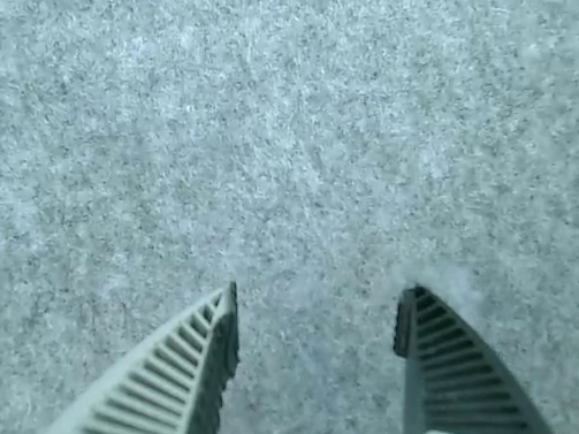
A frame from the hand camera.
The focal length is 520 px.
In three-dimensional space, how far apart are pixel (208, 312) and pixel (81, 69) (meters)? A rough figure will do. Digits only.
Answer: 0.10
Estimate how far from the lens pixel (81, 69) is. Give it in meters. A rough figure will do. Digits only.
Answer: 0.17
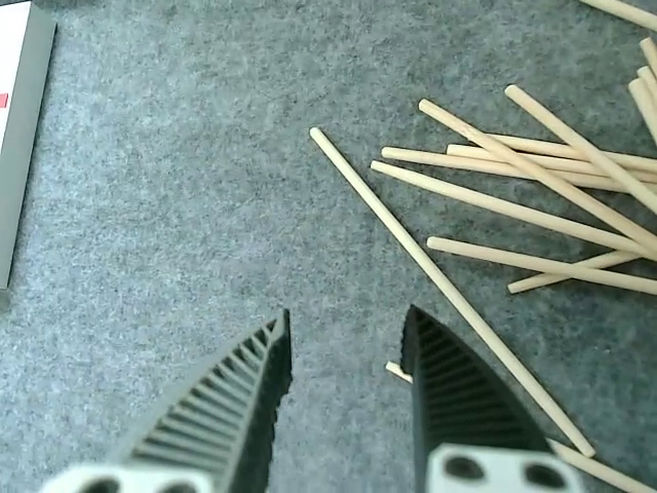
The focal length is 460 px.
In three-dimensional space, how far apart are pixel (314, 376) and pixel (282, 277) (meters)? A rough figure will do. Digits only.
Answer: 0.05
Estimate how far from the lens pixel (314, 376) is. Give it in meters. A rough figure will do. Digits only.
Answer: 0.23
